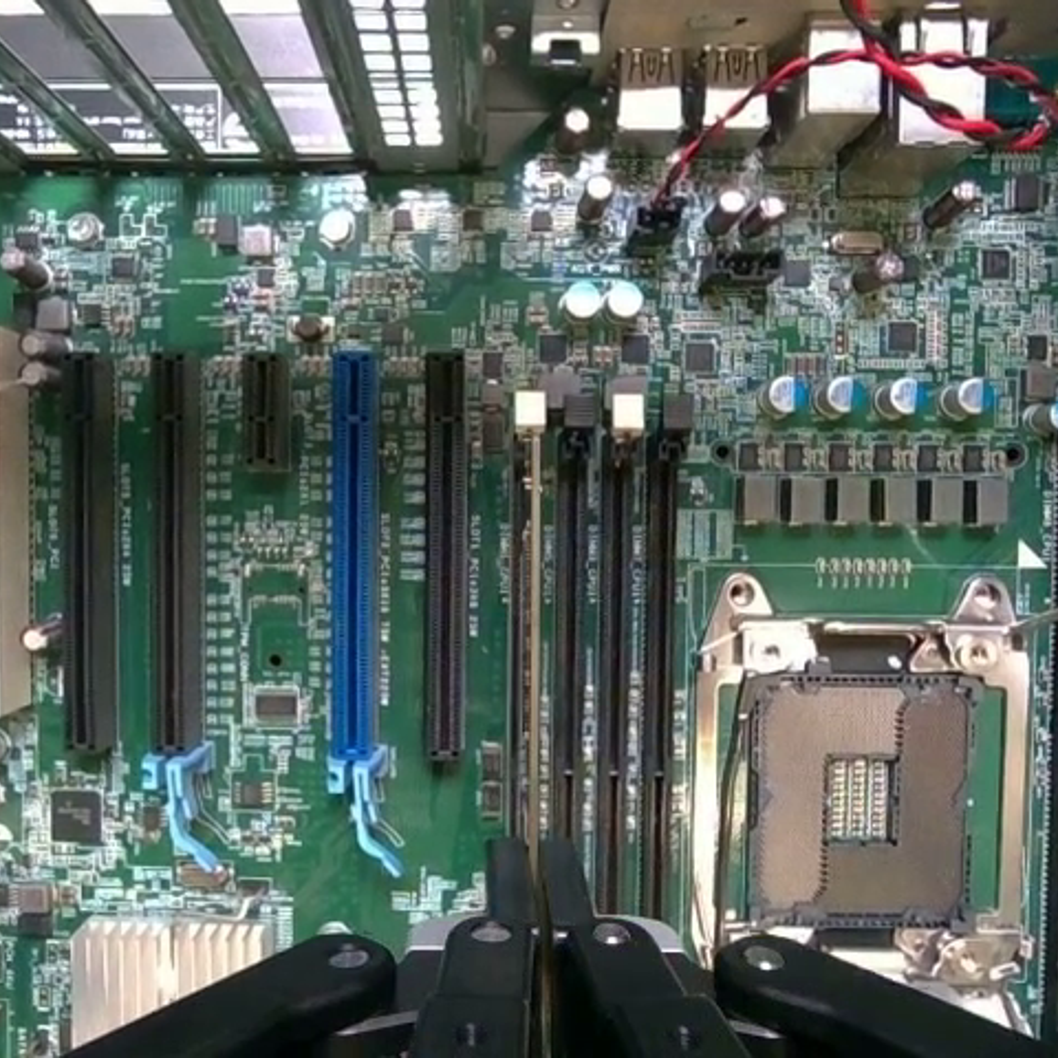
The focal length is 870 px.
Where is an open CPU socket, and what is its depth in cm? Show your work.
Position in the image: (860, 770)
Opposite edges: (694, 781), (1027, 785)
Size in pixels = sqrt((1027 - 694)**2 + (785 - 781)**2) = 333 px
Actual size ~ 7.7 cm
Depth = focal length * actual size / size in pixels = 870 * 7.7 / 333 = 20.1 cm
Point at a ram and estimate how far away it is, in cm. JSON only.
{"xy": [530, 660], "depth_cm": 19.7}
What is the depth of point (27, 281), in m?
0.195
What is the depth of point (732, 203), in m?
0.186
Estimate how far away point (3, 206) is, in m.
0.200
